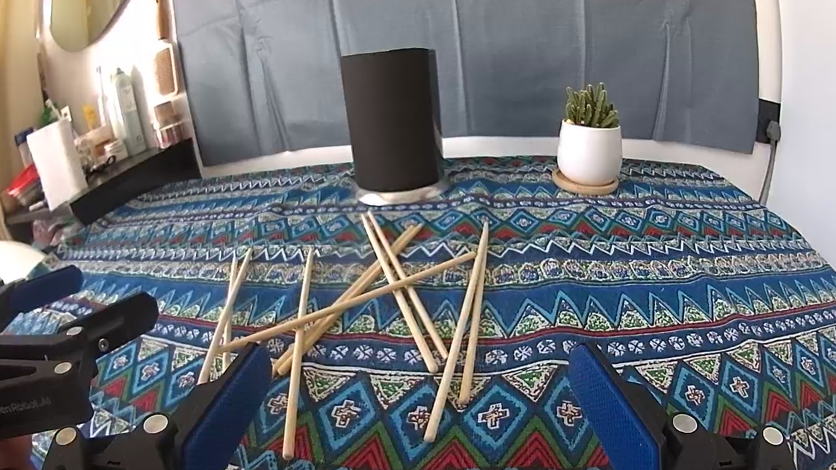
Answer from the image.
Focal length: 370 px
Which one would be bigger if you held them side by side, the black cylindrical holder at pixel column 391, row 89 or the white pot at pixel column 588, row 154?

the black cylindrical holder

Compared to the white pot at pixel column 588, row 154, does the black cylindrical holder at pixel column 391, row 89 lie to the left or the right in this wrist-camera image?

left

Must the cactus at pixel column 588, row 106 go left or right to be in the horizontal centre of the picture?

left

